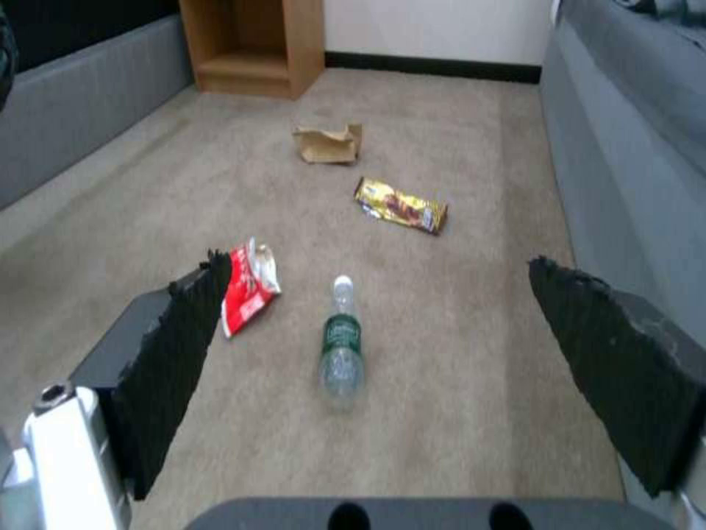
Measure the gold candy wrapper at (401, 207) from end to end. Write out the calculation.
True size: about 20.4 cm
Edges: (355, 191), (444, 222)
Apparent size = sqrt((444 - 355)^2 + (222 - 191)^2) = 94 px
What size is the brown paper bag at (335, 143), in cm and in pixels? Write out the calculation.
True size: about 16.6 cm
Edges: (298, 143), (361, 143)
Apparent size = 361 - 298 = 63 px
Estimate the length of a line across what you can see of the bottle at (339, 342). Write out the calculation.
True size: about 5.1 cm
Edges: (323, 342), (360, 342)
Apparent size = 360 - 323 = 37 px
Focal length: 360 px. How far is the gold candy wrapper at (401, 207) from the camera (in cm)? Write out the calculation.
Distance = focal length * true size / apparent size = 360 * 20.4 / 94 = 78.1 cm
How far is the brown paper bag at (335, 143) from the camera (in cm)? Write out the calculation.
Distance = focal length * true size / apparent size = 360 * 16.6 / 63 = 94.9 cm
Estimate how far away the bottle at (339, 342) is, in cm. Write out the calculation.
Distance = focal length * true size / apparent size = 360 * 5.1 / 37 = 49.6 cm
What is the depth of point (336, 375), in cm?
45.9
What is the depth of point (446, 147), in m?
0.983
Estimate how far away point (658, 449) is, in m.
0.078
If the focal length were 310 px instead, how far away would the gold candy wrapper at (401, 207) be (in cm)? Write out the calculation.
Distance = focal length * true size / apparent size = 310 * 20.4 / 94 = 67.3 cm
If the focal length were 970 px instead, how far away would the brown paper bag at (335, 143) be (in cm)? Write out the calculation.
Distance = focal length * true size / apparent size = 970 * 16.6 / 63 = 255.6 cm
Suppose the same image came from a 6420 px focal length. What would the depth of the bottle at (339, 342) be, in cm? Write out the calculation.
Distance = focal length * true size / apparent size = 6420 * 5.1 / 37 = 884.9 cm
